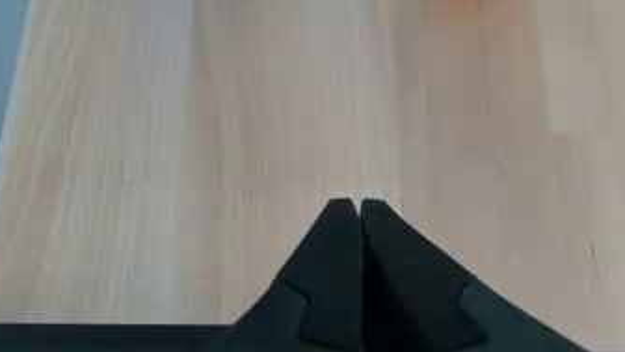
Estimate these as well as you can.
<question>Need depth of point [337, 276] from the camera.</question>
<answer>7.3 centimetres</answer>
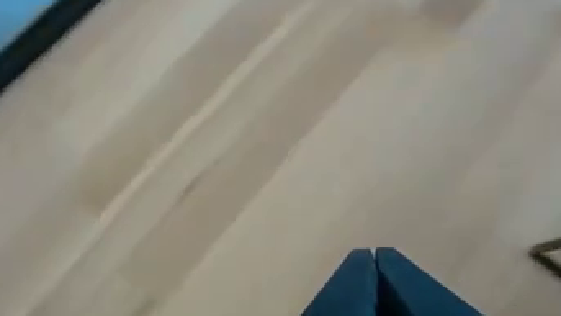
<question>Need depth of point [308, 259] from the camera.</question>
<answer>46.5 centimetres</answer>
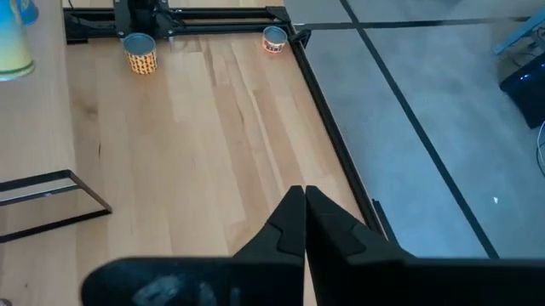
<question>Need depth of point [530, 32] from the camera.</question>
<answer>244.6 centimetres</answer>
